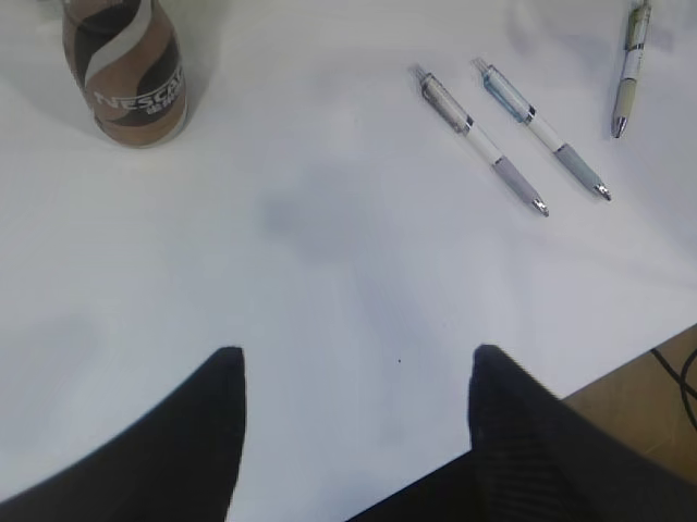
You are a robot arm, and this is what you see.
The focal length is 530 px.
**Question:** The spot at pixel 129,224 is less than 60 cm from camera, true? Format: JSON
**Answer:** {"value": true}

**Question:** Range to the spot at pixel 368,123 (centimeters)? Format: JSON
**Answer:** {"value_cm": 38.8}

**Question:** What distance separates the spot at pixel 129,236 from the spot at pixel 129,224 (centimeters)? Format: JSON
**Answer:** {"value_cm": 0.8}

